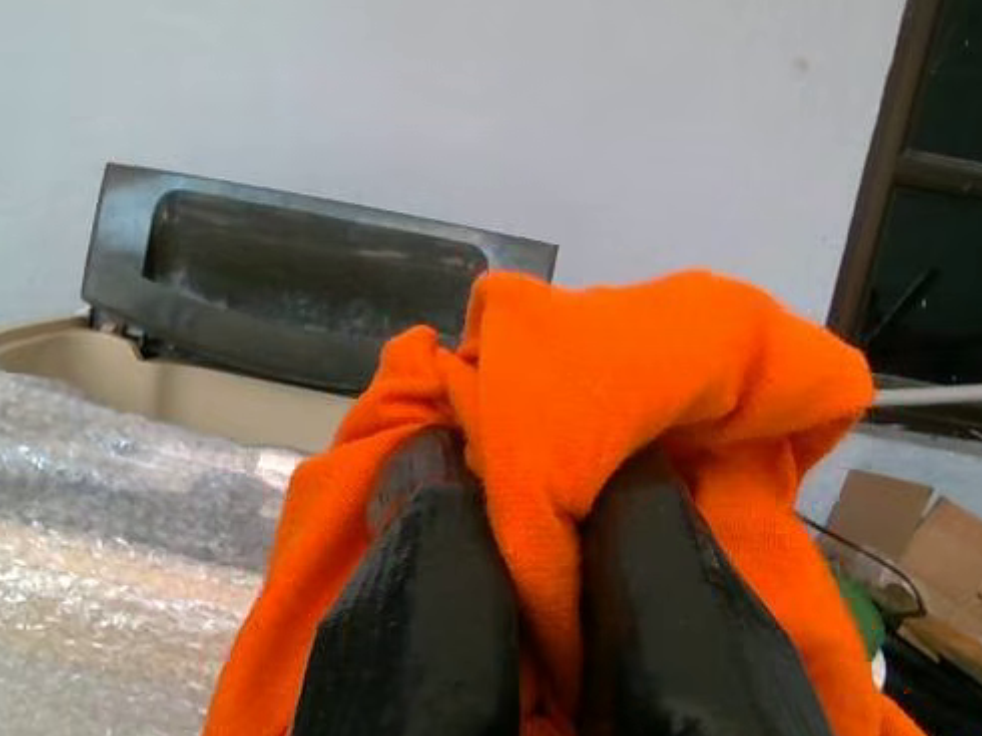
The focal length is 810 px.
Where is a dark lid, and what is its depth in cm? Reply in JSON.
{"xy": [247, 279], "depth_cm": 75.6}
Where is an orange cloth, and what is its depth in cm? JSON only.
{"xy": [560, 384], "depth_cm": 7.4}
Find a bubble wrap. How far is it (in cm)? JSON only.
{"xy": [39, 560], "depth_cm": 35.9}
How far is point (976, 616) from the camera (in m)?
0.83
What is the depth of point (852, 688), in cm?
8.3
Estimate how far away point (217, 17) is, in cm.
86.5
